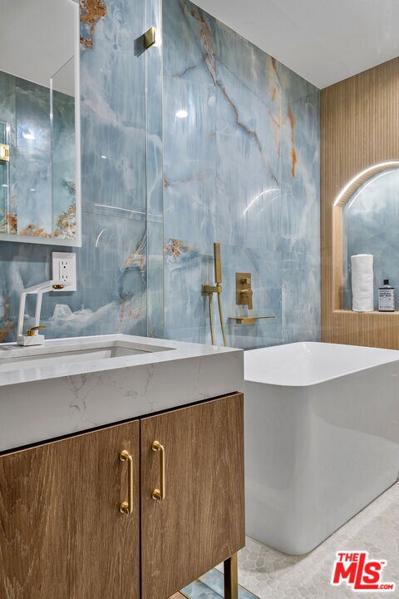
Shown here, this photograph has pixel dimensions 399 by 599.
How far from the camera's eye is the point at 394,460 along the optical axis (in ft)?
5.60

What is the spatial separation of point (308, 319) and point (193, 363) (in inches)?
35.2

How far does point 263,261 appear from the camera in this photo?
2051 millimetres

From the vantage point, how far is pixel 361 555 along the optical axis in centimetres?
143

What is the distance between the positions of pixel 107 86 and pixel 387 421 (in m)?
1.75

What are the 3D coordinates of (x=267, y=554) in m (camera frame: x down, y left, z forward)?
(0.93, -0.25, 1.51)

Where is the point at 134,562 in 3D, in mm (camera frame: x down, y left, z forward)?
(602, 149, 949)

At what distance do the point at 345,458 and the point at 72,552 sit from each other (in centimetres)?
117

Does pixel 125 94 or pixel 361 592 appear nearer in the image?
pixel 361 592

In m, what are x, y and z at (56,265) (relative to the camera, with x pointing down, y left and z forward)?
(-0.12, 0.51, 1.49)

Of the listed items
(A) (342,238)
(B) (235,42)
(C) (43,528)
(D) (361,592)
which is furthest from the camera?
(B) (235,42)

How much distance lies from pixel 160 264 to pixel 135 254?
0.13 meters

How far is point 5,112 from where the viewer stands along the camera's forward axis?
1.36 meters

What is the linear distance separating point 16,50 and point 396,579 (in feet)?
6.90

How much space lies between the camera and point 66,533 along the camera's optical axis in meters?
0.83

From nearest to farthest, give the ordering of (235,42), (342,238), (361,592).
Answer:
(361,592), (342,238), (235,42)

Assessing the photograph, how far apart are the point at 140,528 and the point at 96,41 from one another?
169cm

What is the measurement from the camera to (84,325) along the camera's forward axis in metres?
1.57

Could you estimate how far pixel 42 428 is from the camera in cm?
80

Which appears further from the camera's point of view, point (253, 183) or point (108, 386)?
point (253, 183)

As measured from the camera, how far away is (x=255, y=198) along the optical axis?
82.0 inches

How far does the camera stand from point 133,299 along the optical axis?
1728 mm
